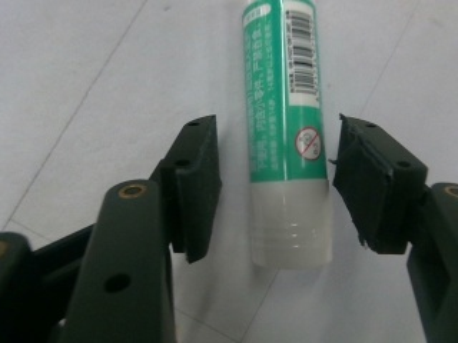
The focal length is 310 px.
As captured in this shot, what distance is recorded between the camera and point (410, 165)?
7.2 cm

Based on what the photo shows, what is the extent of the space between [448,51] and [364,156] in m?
0.073

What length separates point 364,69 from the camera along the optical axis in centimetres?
11.5

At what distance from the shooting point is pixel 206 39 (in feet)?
0.387

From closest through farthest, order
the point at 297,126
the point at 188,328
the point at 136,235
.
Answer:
the point at 136,235 < the point at 297,126 < the point at 188,328

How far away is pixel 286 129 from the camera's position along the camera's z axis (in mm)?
90

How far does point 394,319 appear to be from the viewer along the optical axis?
10.9 centimetres

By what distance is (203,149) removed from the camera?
8.4cm

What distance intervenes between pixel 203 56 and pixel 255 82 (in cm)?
3.2

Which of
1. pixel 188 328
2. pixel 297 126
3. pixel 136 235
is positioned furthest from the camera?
pixel 188 328

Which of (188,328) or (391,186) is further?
(188,328)

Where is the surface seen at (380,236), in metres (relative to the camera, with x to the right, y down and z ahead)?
(0.040, 0.017, 0.078)

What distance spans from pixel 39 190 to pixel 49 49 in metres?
0.052

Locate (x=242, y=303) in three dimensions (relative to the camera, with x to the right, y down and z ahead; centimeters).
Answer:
(0.5, 4.8, 11.2)

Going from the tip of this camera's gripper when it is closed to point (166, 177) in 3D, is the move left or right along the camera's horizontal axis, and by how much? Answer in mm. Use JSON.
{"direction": "left", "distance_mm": 30}

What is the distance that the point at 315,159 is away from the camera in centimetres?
9.0

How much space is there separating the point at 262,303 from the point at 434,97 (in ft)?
0.337

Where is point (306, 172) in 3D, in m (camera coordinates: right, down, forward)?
(0.023, 0.000, 0.089)

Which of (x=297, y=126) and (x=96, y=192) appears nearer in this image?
(x=297, y=126)

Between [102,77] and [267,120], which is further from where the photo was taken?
[102,77]

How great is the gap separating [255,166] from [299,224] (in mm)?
22

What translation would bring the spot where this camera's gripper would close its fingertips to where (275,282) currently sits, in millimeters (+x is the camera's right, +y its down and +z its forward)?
(2, 45, 5)

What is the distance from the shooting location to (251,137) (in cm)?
9.8

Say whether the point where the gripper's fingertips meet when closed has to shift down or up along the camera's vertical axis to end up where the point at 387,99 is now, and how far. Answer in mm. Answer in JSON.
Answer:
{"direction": "up", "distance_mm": 23}

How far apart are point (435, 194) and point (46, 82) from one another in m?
0.131

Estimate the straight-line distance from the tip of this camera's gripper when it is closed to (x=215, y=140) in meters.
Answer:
0.020

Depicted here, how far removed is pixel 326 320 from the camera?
11.0 cm
